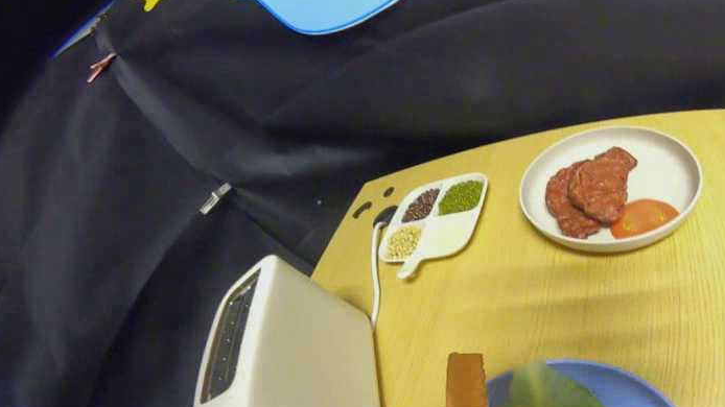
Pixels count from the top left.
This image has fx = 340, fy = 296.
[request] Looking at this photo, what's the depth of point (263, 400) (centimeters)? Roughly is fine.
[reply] 21 cm
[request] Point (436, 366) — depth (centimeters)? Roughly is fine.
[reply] 29 cm
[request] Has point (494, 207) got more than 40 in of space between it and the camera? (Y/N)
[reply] N
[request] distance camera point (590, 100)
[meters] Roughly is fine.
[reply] 0.44 m
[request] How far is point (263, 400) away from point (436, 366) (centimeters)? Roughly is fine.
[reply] 18 cm
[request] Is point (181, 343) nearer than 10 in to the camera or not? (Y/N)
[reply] N
